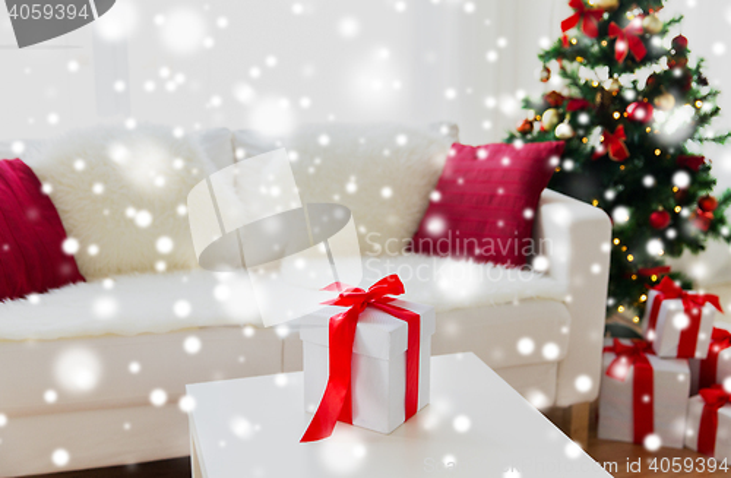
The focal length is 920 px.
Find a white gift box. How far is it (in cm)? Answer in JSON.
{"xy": [370, 363], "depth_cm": 152.9}
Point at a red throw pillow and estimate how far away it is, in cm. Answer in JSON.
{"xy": [487, 202], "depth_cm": 243.6}
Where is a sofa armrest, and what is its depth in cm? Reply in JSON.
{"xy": [584, 287], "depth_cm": 225.3}
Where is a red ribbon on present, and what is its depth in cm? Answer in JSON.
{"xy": [344, 351], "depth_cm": 151.6}
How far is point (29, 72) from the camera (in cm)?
297.5
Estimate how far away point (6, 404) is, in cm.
187.4
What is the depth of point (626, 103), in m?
2.608
